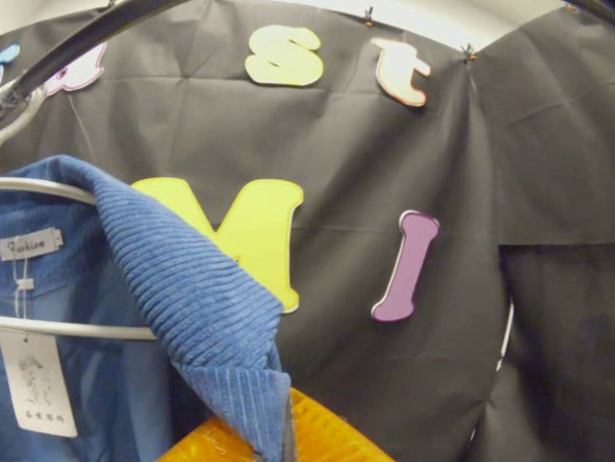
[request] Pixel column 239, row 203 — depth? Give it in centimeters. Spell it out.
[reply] Fifty-nine centimetres.
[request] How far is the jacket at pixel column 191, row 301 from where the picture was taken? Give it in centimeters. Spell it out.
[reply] Eleven centimetres.
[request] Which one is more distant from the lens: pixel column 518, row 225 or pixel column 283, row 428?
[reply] Pixel column 518, row 225.
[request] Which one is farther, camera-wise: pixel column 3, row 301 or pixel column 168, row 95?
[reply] Pixel column 168, row 95.
